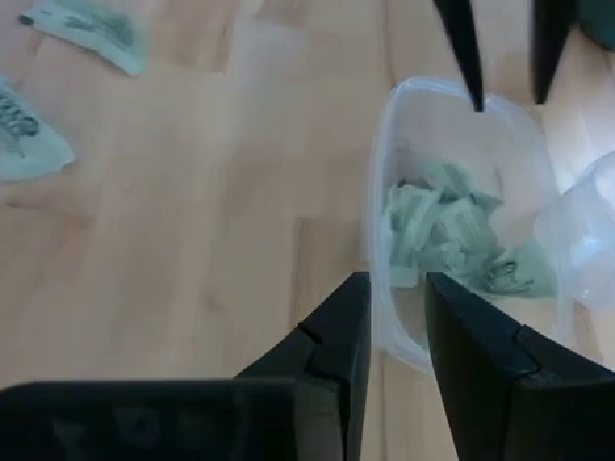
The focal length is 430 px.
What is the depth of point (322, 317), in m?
0.08
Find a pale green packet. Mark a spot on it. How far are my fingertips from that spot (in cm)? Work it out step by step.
Where the fingertips would meet: at (409, 295), depth: about 10.9 cm
Pale green packet: at (32, 151), depth: about 18.2 cm
Ahead = object depth - fingertip depth = 18.2 - 10.9 = 7.3 cm
Right of the fingertips: about -15.5 cm
Down from the fingertips: about -4.9 cm
Straight-line distance = sqrt(ahead^2 + right^2 + down^2) = sqrt(7.3^2 + (-15.5)^2 + (-4.9)^2) = 17.8 cm
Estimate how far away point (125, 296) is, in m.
0.18
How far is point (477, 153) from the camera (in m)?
0.28
